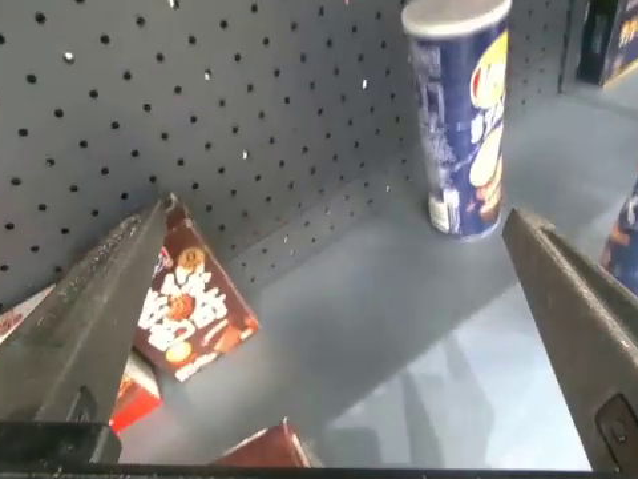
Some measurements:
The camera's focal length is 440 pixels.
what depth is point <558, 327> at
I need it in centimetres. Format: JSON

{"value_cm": 10}

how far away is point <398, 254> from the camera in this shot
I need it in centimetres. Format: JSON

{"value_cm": 43}

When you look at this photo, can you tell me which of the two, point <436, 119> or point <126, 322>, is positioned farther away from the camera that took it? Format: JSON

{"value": "point <436, 119>"}

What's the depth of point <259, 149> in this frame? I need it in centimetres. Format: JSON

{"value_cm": 36}

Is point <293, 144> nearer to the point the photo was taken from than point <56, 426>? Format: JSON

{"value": false}

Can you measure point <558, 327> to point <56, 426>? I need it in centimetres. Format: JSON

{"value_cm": 10}

